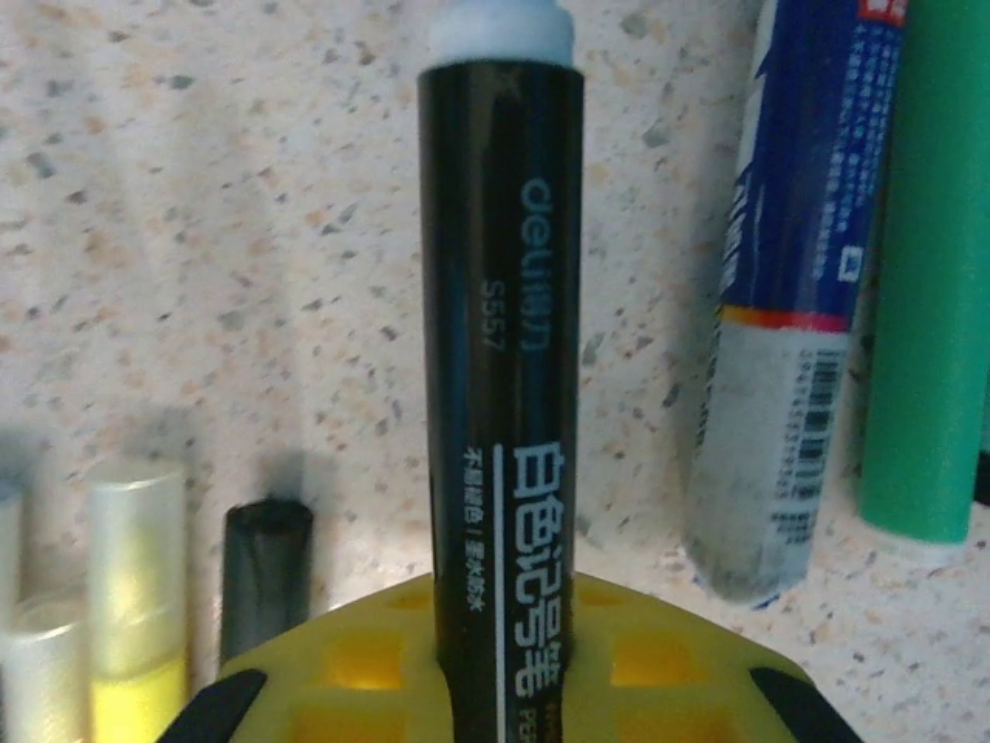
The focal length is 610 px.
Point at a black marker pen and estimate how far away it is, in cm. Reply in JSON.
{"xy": [498, 310], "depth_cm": 5.3}
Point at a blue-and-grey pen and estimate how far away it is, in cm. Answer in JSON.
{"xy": [789, 279], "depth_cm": 8.5}
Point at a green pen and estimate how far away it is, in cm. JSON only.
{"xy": [936, 263], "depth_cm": 8.8}
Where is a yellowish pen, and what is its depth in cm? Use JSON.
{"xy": [135, 588], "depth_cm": 10.3}
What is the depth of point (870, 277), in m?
0.101
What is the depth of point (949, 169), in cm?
8.5
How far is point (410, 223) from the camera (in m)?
0.101
